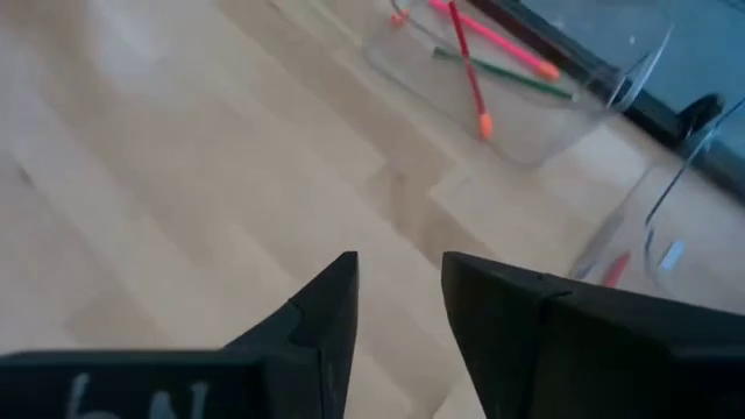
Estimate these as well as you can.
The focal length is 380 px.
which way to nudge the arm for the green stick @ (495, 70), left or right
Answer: Right
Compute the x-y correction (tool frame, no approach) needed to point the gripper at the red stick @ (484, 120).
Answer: Right: 10.2 cm, up: 0.2 cm
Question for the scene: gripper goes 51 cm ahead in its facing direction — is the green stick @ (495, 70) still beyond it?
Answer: No
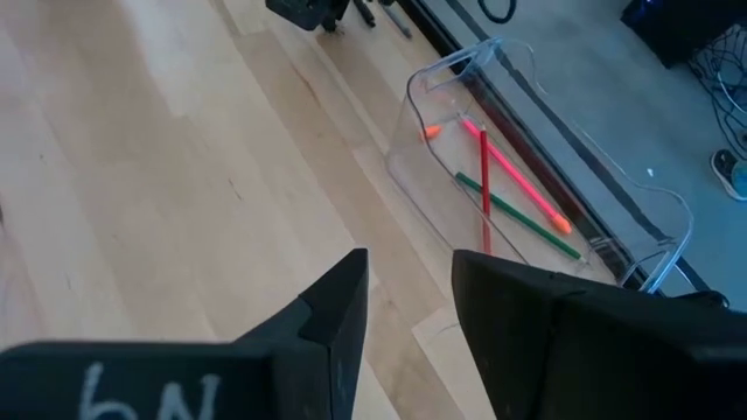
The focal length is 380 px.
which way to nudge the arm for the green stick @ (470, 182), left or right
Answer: Right
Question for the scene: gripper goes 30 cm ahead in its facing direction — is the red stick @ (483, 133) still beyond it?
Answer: Yes
